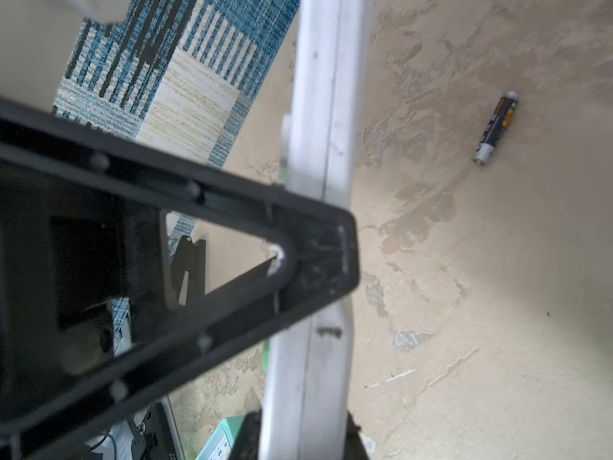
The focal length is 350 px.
> please estimate depth for the spot at pixel column 22, row 366
Answer in cm. Answer in JSON.
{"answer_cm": 5.8}
> What's the range from the camera to the spot at pixel column 352, row 267 (cm)? Answer in JSON.
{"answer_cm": 7.0}
> Of the spot at pixel column 259, row 292 and the spot at pixel column 180, row 108, is the latter farther from the camera? Answer in JSON.
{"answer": true}
> Which sits further from the lens, the spot at pixel column 270, row 336 or the spot at pixel column 148, row 50? Answer in JSON.
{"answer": "spot at pixel column 148, row 50"}
> Say whether the spot at pixel column 246, row 300 is located less than 10 centimeters from the camera that shot this. Answer in JSON.
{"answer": true}
